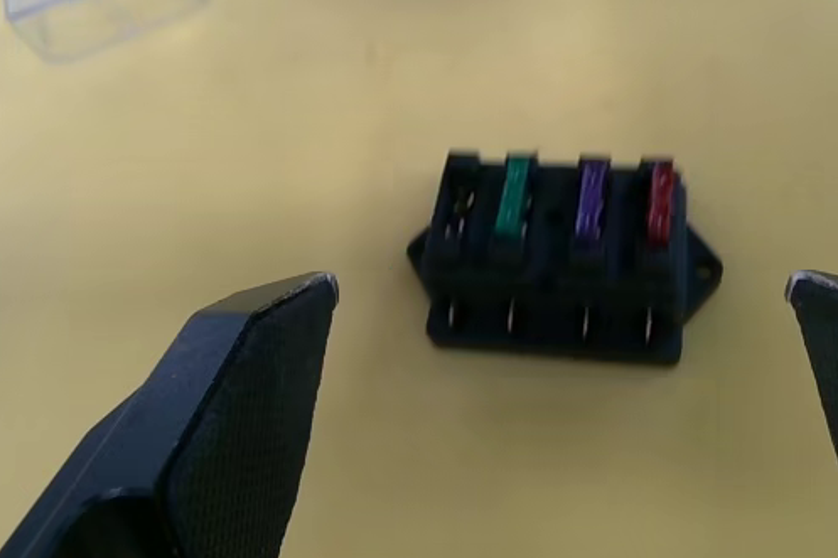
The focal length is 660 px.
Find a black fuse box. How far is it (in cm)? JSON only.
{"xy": [540, 258], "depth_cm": 15.6}
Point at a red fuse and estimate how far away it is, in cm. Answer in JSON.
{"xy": [660, 208], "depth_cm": 15.1}
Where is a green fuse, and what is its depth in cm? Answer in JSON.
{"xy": [513, 196], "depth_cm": 15.8}
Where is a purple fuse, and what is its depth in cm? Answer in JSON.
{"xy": [592, 171], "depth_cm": 15.9}
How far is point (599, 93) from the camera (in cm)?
21.2
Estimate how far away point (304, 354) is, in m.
0.089
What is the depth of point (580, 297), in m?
0.156
